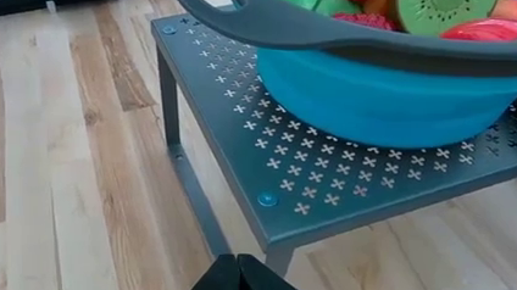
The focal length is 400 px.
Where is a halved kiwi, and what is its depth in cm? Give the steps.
Position in the image: (438, 5)
Endpoints: (396, 8), (492, 8)
Size in the image = 492 - 396 = 96 px
Real size ≈ 4.5 cm
Depth = focal length * real size / size in the image = 400 * 4.5 / 96 = 18.8 cm
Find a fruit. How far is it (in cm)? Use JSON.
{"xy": [489, 29], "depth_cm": 16.7}
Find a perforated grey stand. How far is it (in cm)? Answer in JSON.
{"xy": [318, 184], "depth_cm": 20.0}
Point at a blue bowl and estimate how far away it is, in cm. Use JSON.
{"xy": [384, 105], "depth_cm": 16.9}
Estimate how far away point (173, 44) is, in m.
0.284
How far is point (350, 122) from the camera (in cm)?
19.0
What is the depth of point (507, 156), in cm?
20.8
